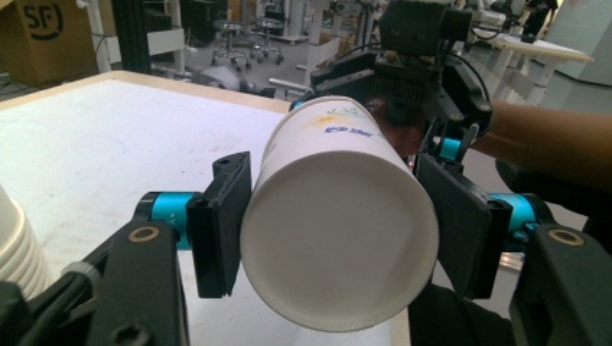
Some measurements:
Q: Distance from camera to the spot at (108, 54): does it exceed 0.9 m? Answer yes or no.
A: Yes
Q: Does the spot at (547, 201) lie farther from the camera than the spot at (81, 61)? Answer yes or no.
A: No
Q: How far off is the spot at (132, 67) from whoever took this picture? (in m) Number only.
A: 1.26
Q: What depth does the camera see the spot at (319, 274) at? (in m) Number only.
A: 0.09
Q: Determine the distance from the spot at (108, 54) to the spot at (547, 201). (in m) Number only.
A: 2.28
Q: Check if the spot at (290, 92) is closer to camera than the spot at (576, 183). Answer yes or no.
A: No
